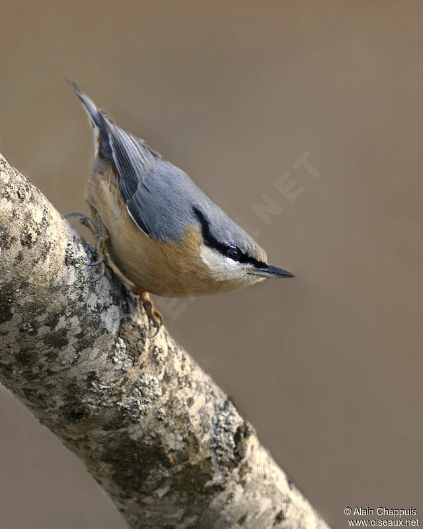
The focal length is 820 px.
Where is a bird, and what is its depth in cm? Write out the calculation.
Position in the image: (162, 222)
Edges: (67, 79), (229, 289)
Size in the image = √((229 - 67)² + (289 - 79)²) = 265 px
True size ≈ 10.6 cm
Depth = focal length · true size / size in the image = 820 · 10.6 / 265 = 32.8 cm
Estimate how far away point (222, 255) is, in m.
0.328
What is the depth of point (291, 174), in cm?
48.1
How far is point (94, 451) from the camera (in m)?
0.273
